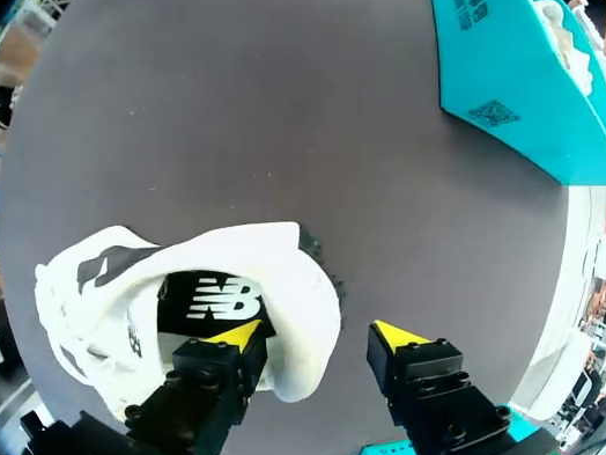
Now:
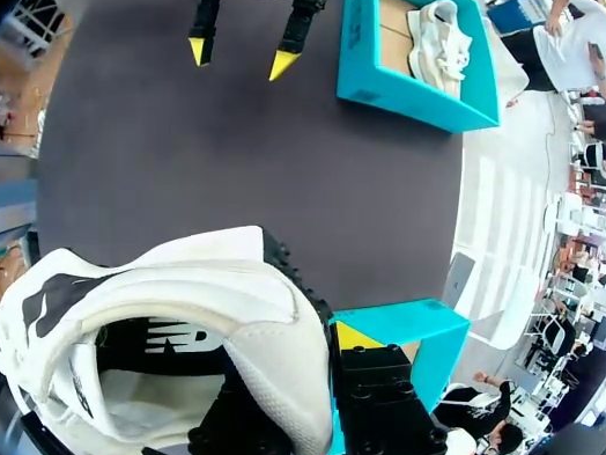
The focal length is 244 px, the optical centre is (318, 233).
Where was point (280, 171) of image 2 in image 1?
[333, 249]
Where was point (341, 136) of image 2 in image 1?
[448, 182]
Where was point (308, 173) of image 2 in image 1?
[387, 253]
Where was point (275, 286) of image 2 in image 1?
moved
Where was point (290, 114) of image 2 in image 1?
[361, 128]
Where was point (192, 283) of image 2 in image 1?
moved
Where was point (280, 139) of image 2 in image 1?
[338, 180]
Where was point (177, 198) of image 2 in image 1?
hidden
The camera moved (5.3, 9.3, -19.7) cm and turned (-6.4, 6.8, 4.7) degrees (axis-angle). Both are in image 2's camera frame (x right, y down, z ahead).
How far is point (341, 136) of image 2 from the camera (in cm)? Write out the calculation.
Match in image 1: (448, 182)
Lens distortion: too large to triangulate
Estimated depth ≈ 40.9 cm
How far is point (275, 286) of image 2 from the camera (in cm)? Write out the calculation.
Match in image 1: it moved, so can't triangulate
Estimated depth ≈ 9.0 cm
